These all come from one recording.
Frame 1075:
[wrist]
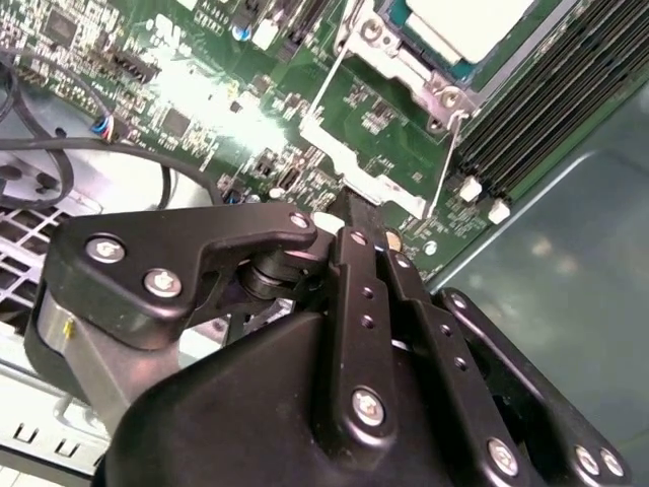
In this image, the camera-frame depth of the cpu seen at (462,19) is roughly 162 millimetres.
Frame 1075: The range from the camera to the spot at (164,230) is 86 millimetres.
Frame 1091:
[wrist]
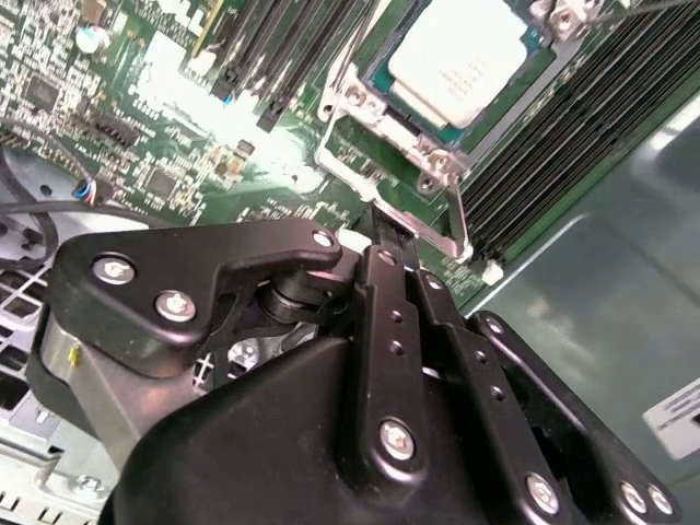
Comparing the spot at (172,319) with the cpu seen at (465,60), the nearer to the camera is the spot at (172,319).
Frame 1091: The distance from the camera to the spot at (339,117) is 187 millimetres.
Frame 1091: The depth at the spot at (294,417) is 69 millimetres.
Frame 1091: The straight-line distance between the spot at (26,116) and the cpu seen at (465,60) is 188 millimetres.
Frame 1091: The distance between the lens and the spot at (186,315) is 72 millimetres.
